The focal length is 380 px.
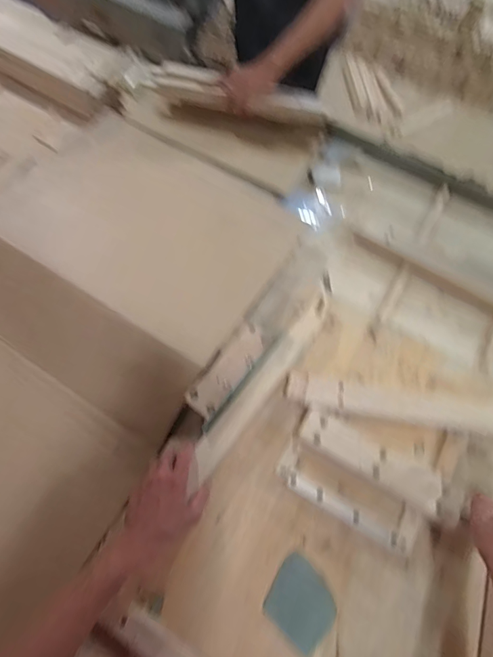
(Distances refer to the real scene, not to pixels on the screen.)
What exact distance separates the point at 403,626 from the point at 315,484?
21.8cm

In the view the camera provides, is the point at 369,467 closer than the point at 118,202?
Yes

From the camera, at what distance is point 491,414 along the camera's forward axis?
2.197ft

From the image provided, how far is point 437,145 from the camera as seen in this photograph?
182.1 centimetres

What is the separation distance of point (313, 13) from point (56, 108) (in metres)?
0.642

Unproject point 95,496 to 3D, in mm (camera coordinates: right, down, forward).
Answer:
(-239, 265, 614)

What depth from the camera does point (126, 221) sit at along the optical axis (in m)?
0.796

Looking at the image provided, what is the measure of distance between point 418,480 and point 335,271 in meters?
0.416

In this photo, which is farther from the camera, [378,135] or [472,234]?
[378,135]

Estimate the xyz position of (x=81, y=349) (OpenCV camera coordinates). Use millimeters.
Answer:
(-281, 36, 657)

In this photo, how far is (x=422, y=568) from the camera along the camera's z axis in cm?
56.8

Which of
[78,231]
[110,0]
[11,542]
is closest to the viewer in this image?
[11,542]

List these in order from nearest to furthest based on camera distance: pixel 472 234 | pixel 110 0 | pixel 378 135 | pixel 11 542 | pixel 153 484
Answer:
pixel 153 484 → pixel 11 542 → pixel 472 234 → pixel 110 0 → pixel 378 135

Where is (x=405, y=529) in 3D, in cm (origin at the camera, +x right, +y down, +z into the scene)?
(23.9, 30.1, 58.2)

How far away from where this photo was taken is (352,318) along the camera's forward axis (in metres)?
0.730

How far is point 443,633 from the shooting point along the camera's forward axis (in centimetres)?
54.7

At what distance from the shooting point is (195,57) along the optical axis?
1.070m

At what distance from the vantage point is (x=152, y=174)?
825 millimetres

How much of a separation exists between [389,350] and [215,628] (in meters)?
0.510

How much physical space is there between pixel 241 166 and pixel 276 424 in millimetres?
580

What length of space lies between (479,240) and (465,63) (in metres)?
1.570

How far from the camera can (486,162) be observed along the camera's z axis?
5.815 ft

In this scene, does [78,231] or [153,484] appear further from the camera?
[78,231]
